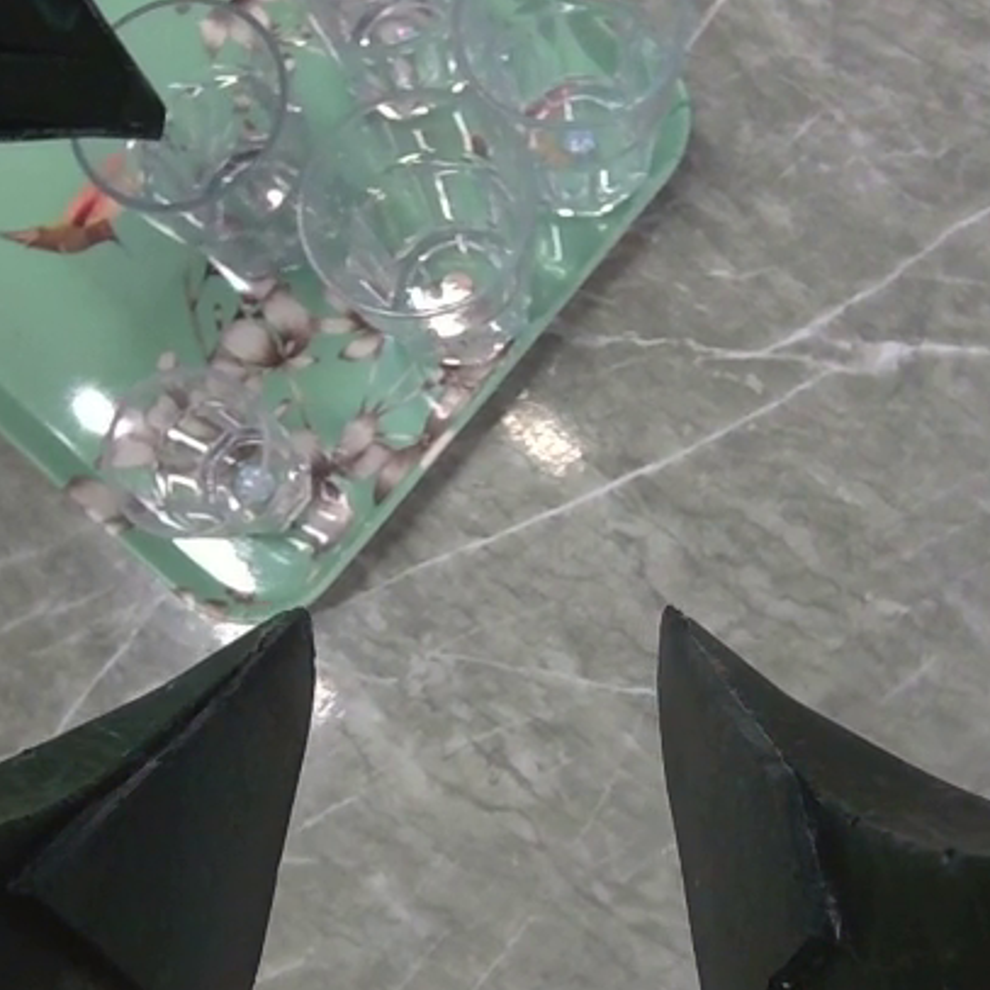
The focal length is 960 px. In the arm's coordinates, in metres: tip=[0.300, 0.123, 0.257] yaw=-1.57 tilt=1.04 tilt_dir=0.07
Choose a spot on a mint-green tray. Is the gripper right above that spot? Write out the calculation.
Mint-green tray: pixel (40, 297)
Spot straight below the gripper: (581, 657)
Error right in the picture ≈ -0.248 m
Error up in the picture ≈ 0.164 m
Picture right, in the arm's axes = (cos(yaw), sin(yaw)) = (cos(-1.57), sin(-1.57)) = (0.001, -1.000)
Picture up, in the arm's axes = (-sin(yaw), cos(yaw)) = (1.000, 0.001)
Move = error right · picture right + error up · picture up = -0.248 · (0.001, -1.000) + 0.164 · (1.000, 0.001) = (0.164, 0.248) m
Target = tip + move = (0.300, 0.123) + (0.164, 0.248) = (0.464, 0.371) m
Distance to move = √(0.164² + 0.248²) = 0.297 m
Lined up (within 0.02 m)? 0.297 ≥ 0.02, so no
